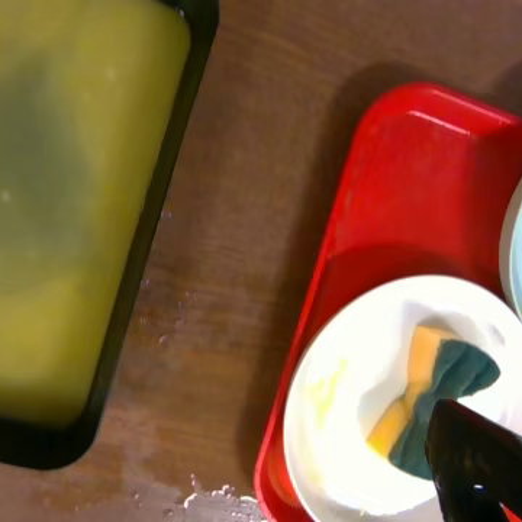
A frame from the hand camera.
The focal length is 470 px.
**Is the target, the white plate near (350, 485), left or right of where the fingers are?**
Right

**As seen by the hand camera, should the hand move up or down to line up on the white plate near (350, 485)?**
Down

